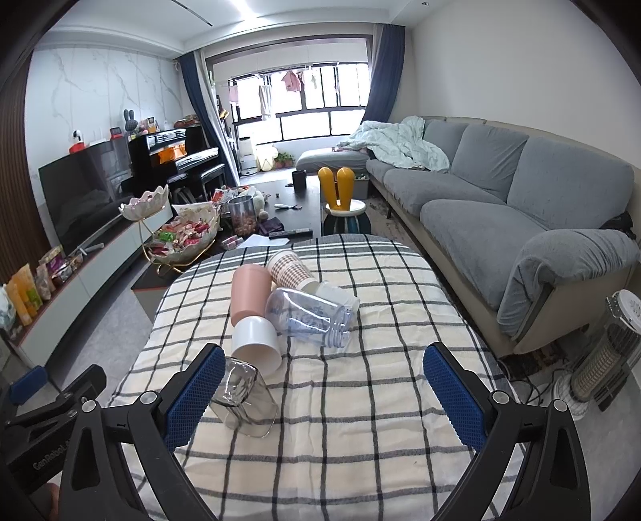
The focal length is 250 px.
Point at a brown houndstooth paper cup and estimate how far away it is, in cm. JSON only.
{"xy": [285, 266], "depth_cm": 43.3}
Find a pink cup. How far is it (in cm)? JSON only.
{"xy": [250, 281], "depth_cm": 39.8}
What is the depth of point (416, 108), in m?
2.69
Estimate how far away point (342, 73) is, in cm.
339.4
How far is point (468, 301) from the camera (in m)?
0.82
